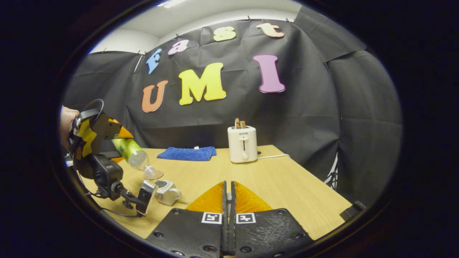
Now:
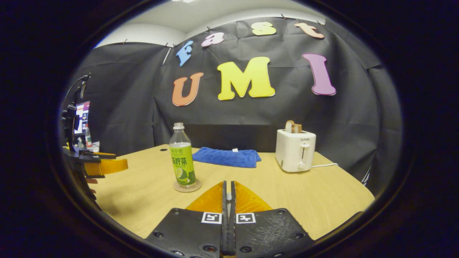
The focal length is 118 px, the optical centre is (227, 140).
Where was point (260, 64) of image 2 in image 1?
[214, 70]
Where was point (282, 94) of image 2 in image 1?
[233, 95]
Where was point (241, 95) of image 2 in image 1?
[198, 99]
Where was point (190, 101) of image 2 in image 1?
[157, 107]
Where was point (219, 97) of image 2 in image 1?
[180, 102]
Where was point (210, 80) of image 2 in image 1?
[173, 87]
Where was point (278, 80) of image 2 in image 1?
[229, 83]
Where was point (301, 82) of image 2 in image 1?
[249, 83]
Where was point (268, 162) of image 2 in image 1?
[222, 156]
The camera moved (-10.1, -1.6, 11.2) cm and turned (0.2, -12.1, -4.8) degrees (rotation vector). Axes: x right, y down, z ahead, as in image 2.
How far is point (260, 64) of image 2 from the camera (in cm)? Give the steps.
Same point in image 1: (214, 70)
Lens distortion: too large to triangulate
Depth by eye ≈ 58.1 cm
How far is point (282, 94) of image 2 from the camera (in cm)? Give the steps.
Same point in image 1: (233, 95)
Lens distortion: too large to triangulate
Depth by eye ≈ 56.5 cm
